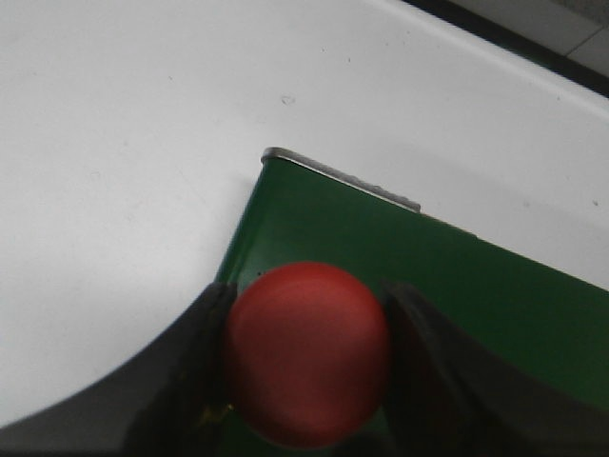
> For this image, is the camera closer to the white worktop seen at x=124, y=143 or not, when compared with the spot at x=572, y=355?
No
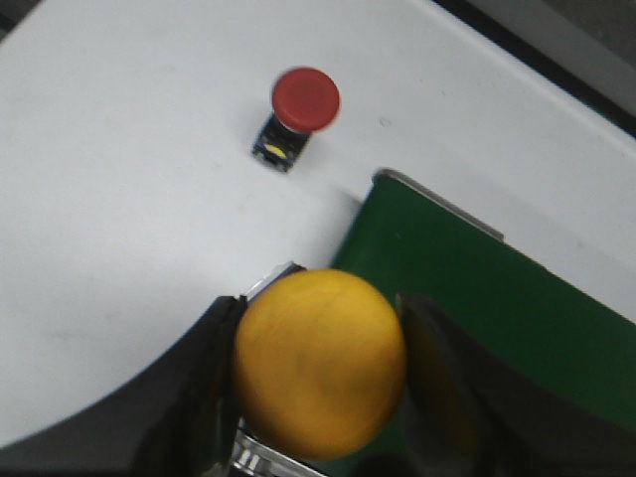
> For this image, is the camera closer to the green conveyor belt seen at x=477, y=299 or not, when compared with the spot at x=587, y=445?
No
